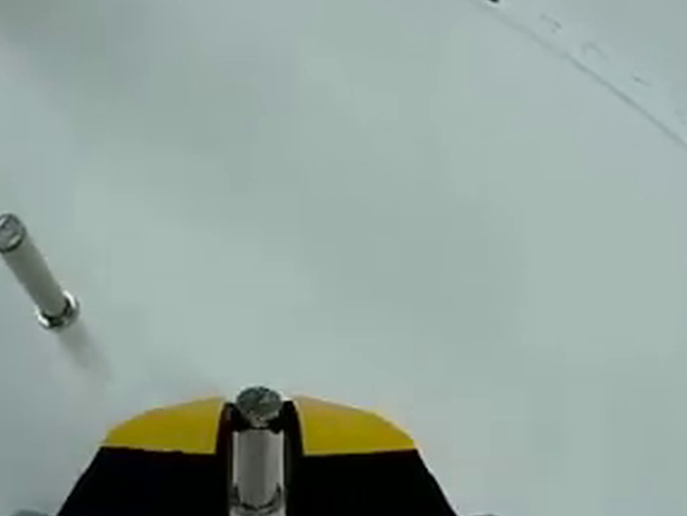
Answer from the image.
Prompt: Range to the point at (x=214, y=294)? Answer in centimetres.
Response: 18.8 centimetres

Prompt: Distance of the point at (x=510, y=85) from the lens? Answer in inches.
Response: 11.7 inches

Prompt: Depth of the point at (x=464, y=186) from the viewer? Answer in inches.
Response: 9.6 inches

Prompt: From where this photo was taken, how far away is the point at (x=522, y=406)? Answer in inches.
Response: 7.4 inches

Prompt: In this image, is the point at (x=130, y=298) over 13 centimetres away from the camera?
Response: yes

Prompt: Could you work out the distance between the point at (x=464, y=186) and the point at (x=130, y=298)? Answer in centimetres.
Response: 16.1 centimetres

